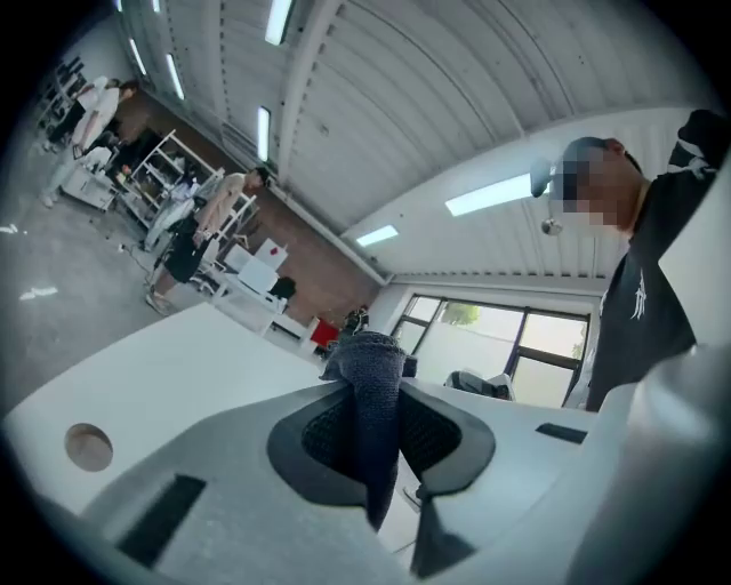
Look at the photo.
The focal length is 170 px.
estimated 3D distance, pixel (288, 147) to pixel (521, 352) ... 4902 millimetres.
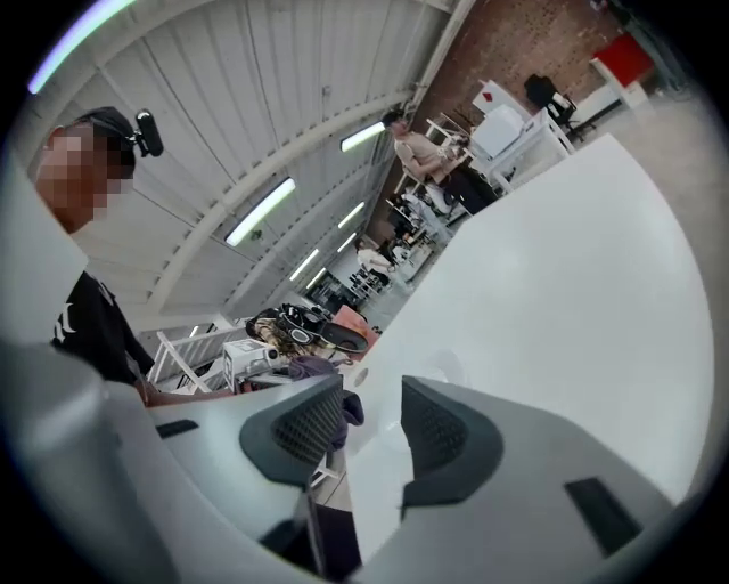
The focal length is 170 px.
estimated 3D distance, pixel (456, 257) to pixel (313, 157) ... 3106 millimetres.
